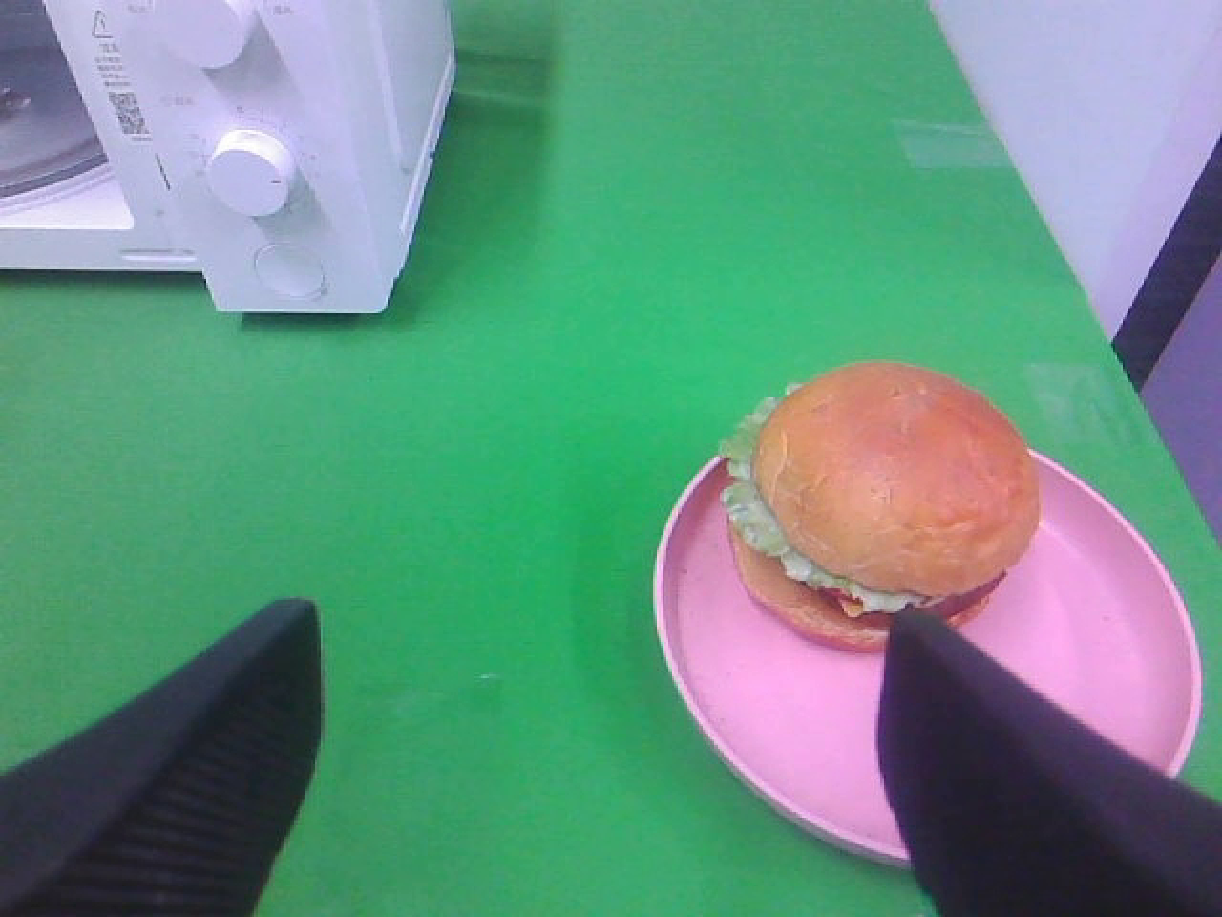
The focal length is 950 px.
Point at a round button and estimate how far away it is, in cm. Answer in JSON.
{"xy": [205, 33], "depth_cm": 38.6}
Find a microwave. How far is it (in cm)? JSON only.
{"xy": [239, 142], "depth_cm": 42.8}
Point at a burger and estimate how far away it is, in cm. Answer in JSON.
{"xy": [881, 497], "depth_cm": 34.0}
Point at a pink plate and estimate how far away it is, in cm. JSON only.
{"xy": [1089, 621], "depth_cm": 40.2}
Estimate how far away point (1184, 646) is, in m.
0.374
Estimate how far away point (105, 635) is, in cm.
39.6
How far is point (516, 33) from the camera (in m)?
0.768
